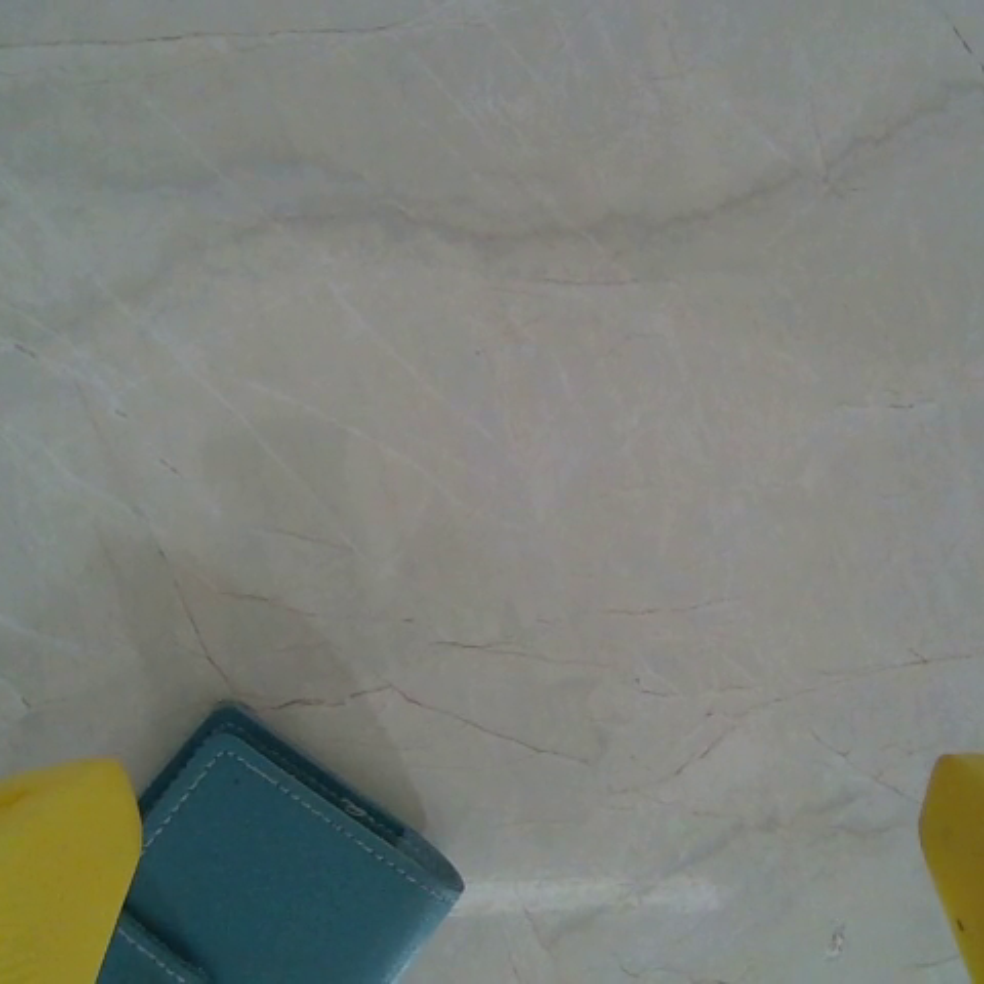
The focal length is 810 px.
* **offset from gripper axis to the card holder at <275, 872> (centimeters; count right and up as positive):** [-5.5, -8.1]
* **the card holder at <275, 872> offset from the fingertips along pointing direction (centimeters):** 5.5
